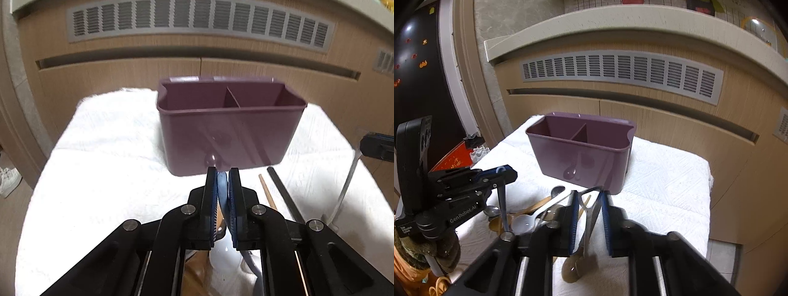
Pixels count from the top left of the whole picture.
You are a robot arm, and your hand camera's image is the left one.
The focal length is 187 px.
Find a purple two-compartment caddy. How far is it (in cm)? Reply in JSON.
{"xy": [230, 130], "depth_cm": 21.6}
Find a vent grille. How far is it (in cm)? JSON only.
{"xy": [200, 20], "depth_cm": 31.5}
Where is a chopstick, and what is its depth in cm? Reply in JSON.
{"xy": [267, 191], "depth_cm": 24.4}
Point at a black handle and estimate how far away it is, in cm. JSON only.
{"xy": [285, 197], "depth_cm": 23.7}
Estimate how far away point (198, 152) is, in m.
0.226
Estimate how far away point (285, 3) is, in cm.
30.6
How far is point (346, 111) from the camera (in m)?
0.496
